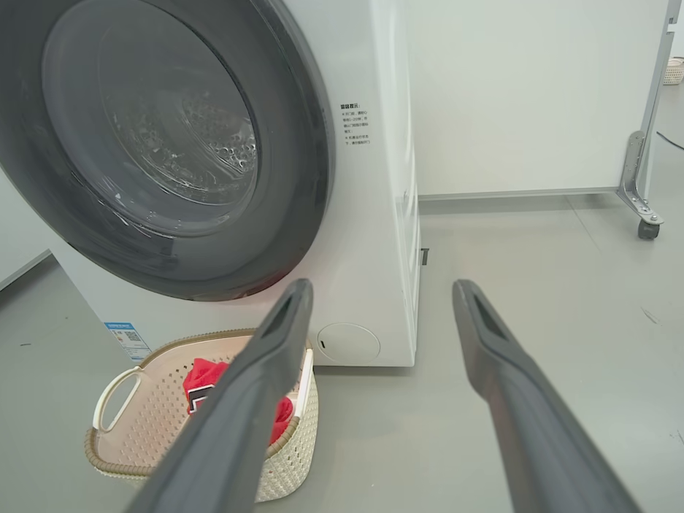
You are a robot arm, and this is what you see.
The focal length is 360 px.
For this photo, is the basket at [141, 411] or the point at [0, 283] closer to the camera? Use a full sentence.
Of the basket at [141, 411] and the point at [0, 283], the camera is closer to the basket at [141, 411].

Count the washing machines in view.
One washing machine.

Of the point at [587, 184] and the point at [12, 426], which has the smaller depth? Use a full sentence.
Between the point at [587, 184] and the point at [12, 426], the one closer to the camera is the point at [12, 426].

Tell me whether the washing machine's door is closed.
Yes, the washing machine's door is closed.

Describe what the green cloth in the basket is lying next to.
The cloth in the basket is red, not green, and it lies against the inside of the basket.

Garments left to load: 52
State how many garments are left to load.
There are 52 garments left to load.

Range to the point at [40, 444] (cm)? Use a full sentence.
The estimated depth of the point at [40, 444] from the camera is 63.4 cm.

